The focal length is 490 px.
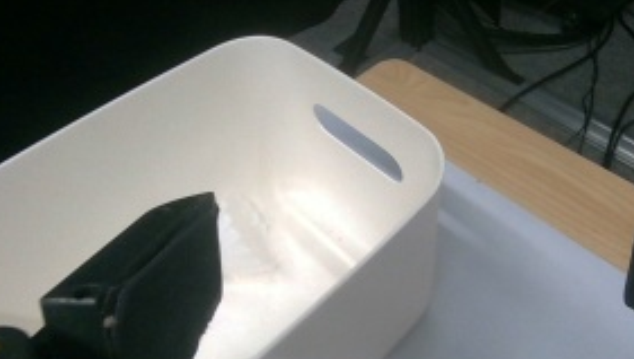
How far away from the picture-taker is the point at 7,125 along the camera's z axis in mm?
1175

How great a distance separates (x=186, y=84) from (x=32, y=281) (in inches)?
6.10

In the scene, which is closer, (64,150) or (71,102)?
(64,150)

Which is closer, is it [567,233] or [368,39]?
[567,233]

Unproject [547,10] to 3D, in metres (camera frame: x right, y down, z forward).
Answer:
(0.746, -0.549, 1.524)

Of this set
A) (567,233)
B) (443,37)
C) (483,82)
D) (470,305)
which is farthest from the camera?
(443,37)

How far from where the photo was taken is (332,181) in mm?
368

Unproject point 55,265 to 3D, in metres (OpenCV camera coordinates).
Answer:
(-0.164, 0.055, 0.329)

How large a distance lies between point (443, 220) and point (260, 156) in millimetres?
152

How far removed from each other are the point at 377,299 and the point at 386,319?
0.118 ft

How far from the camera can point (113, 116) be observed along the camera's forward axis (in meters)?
0.303

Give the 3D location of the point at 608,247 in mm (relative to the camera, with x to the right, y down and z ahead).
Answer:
(230, 53, 362)

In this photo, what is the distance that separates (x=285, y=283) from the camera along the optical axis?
37.1cm

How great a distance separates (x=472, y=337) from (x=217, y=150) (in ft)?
0.724

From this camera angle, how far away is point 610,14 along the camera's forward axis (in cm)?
144.0

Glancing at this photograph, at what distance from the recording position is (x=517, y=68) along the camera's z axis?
4.629 ft

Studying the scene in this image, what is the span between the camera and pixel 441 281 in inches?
13.71

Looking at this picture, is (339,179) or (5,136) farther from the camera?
(5,136)

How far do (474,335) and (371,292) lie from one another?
132 millimetres

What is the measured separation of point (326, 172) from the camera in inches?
14.53

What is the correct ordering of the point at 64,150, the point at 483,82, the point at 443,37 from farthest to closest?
the point at 443,37, the point at 483,82, the point at 64,150

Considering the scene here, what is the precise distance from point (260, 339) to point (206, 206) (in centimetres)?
27.8

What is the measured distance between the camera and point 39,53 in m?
1.119
